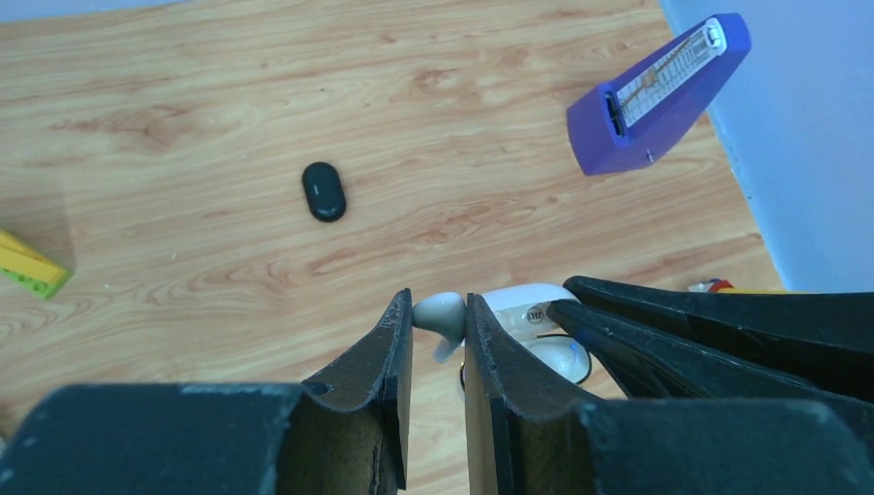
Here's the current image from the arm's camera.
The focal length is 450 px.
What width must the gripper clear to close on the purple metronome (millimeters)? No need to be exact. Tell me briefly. 91 mm, roughly.
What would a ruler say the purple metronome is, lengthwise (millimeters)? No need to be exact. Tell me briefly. That's around 203 mm.
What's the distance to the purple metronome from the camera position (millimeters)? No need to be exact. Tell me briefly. Its depth is about 471 mm.
